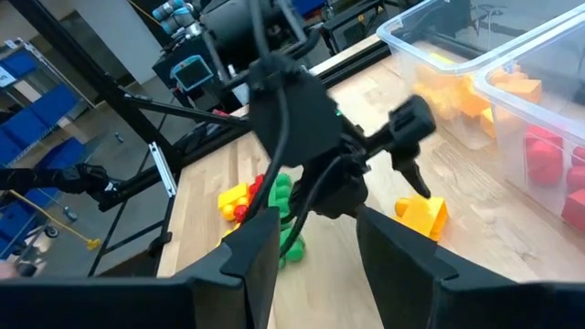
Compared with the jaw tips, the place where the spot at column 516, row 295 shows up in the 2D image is lower.
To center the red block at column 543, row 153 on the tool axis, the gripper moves 23.1 centimeters right and 3.3 centimeters down.
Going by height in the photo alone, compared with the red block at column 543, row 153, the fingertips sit lower.
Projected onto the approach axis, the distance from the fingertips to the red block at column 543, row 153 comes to 17.3 centimeters.
